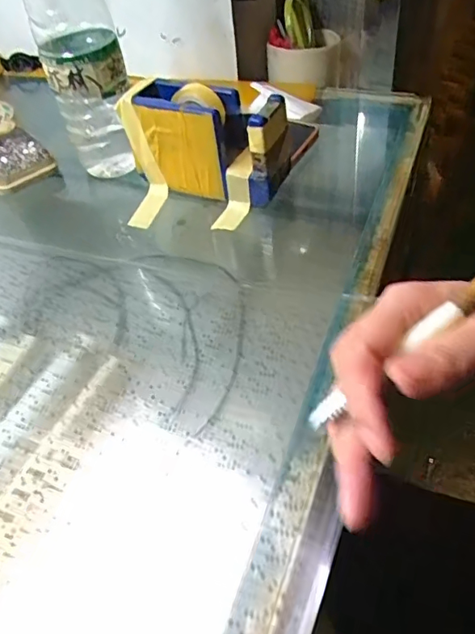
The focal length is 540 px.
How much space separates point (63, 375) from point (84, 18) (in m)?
0.307

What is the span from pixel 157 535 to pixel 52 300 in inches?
8.05

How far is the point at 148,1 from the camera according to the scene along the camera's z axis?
0.585m

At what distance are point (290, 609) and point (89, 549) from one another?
0.109 m

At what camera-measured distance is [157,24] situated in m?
0.601

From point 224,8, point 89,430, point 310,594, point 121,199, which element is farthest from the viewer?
point 121,199

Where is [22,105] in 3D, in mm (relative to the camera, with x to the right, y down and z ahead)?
(-292, -288, 734)

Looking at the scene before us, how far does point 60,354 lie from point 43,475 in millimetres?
87

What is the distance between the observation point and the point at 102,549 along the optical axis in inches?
10.91

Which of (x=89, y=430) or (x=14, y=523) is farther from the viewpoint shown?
(x=89, y=430)

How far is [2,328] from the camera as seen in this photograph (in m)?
0.393

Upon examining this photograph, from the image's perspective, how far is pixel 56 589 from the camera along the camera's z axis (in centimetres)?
26.8

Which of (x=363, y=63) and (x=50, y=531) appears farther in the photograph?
(x=363, y=63)

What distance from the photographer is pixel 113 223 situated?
33.32 inches

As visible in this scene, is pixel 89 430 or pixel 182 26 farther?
pixel 182 26

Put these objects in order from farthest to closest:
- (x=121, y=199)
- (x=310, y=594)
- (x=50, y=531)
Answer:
1. (x=121, y=199)
2. (x=50, y=531)
3. (x=310, y=594)

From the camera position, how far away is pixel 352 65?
616 mm

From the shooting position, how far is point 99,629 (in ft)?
0.823

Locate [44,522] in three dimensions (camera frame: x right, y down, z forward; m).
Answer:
(-0.101, 0.107, 0.290)

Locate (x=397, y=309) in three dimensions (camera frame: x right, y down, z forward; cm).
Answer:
(6.9, -0.3, 22.7)

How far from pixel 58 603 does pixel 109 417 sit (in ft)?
0.327

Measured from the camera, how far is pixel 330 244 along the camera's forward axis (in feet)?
2.240

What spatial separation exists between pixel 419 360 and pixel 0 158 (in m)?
0.489
